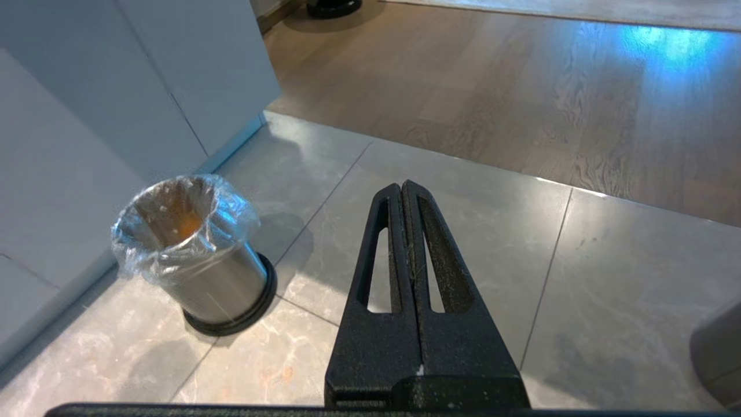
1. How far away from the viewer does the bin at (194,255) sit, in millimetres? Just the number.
621
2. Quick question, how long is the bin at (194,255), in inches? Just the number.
13.9
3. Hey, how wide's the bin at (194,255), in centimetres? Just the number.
21.8
